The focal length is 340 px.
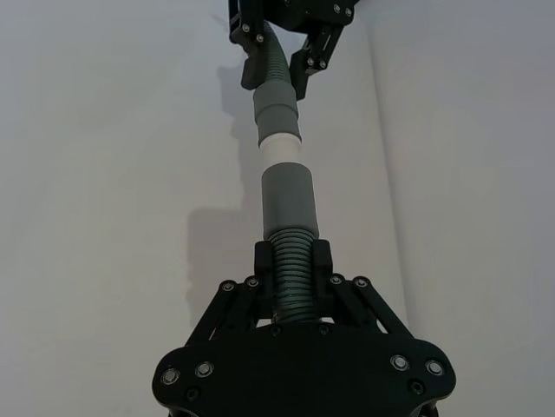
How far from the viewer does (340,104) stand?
0.437 meters

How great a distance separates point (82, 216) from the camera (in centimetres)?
23.0

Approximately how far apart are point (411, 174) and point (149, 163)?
33.8 centimetres

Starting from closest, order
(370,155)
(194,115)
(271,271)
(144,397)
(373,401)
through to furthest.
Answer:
(373,401) → (271,271) → (144,397) → (194,115) → (370,155)

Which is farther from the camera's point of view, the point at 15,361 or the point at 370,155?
the point at 370,155

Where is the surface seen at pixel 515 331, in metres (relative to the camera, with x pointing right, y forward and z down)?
(0.212, 0.303, 0.111)

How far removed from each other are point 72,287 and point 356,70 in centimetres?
43.3

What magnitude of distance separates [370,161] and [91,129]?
30.6 centimetres

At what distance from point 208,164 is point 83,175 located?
99 millimetres

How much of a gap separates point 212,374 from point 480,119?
0.411 metres

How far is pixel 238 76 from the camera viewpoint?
356 millimetres

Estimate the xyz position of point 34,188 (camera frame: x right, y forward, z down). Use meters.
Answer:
(-0.160, 0.221, -0.013)

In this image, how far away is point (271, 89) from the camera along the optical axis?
201 mm

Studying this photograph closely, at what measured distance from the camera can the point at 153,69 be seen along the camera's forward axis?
0.308 m

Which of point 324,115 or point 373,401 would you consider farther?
point 324,115

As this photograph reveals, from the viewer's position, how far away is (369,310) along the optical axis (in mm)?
140

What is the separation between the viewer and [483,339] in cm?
32.5

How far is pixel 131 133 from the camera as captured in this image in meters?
0.275

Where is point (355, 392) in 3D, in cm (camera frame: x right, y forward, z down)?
(2.2, 9.8, 5.3)

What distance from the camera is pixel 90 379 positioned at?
203mm

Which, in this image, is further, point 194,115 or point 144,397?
point 194,115

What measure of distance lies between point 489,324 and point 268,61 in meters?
0.313

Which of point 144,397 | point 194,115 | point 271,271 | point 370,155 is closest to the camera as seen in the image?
point 271,271
